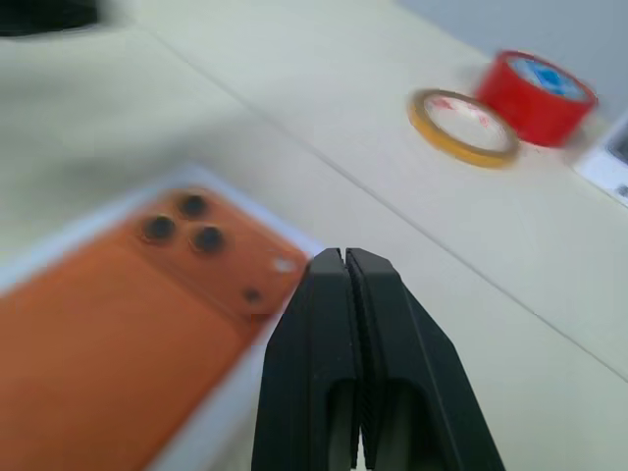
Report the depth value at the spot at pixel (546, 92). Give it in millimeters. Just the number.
368

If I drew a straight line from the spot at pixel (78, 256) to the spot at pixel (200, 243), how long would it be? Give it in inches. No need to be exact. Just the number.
2

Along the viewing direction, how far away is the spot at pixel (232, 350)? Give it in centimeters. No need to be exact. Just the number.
14

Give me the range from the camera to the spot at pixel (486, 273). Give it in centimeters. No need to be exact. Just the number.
23

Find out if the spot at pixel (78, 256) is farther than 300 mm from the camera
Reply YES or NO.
NO.

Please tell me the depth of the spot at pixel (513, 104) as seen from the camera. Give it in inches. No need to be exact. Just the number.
15

